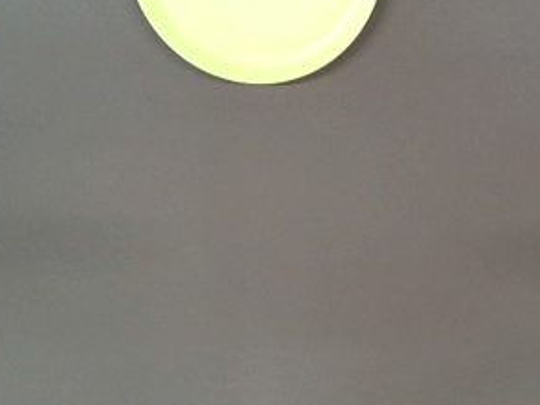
- Which of these two is further from the camera: the point at column 383, row 0, the point at column 225, row 374?
Options: the point at column 383, row 0 | the point at column 225, row 374
- the point at column 225, row 374
- Estimate depth: the point at column 221, row 147.
Options: 35.3 cm | 58.5 cm | 21.2 cm
- 58.5 cm
- How far is the point at column 366, row 147 from me, looking through this camera?
Options: 85.4 cm | 37.7 cm | 128.5 cm | 56.8 cm
- 56.8 cm
- Report the depth value at the point at column 527, row 197.
Options: 56.1 cm | 29.1 cm
- 56.1 cm
- camera to the point at column 214, row 19 distance pls
Options: 55.0 cm | 34.1 cm | 88.7 cm
- 55.0 cm
- How much is the distance from the point at column 225, row 374 to the point at column 212, row 6?
Options: 31.9 cm | 49.8 cm
- 31.9 cm
- how far away is the point at column 212, row 6 from the camera in this shot
Options: 113.7 cm | 54.7 cm | 12.7 cm | 26.3 cm
- 54.7 cm
